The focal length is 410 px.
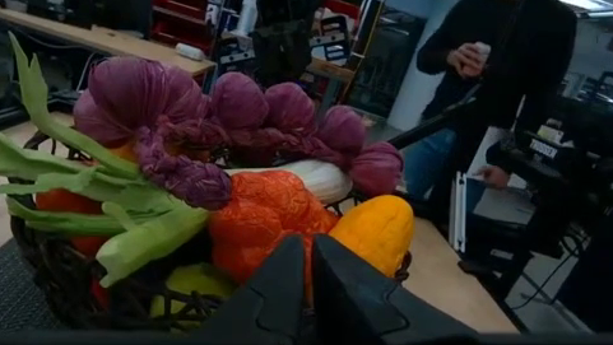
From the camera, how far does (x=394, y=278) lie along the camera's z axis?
0.933 ft

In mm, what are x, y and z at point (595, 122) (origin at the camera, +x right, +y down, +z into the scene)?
(518, -88, 779)

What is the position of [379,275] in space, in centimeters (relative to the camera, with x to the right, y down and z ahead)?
(1.4, 2.0, 8.0)

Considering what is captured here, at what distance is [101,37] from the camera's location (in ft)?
7.295

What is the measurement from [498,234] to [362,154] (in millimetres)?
575

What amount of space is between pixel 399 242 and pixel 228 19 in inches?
93.65

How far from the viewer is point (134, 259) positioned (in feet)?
0.577

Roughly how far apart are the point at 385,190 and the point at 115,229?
0.235 m

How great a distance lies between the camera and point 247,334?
5.7cm

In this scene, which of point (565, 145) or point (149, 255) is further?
point (565, 145)

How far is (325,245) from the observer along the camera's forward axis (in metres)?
0.099

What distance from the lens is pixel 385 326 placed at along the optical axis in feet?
0.204

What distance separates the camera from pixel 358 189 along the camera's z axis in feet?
1.293

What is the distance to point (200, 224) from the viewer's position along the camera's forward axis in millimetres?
237

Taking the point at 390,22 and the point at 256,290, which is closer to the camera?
the point at 256,290

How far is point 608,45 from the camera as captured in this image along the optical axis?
16.383 feet

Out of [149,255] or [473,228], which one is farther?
[473,228]

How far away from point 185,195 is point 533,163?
35.05 inches

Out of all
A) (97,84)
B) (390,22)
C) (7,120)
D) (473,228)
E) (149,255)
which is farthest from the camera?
(390,22)

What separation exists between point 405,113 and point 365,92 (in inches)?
22.16

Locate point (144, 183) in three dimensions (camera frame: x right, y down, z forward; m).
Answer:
(-0.096, 0.007, 0.237)

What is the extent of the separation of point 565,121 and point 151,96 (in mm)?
844

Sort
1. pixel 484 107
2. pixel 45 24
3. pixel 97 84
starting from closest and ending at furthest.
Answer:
pixel 97 84, pixel 484 107, pixel 45 24
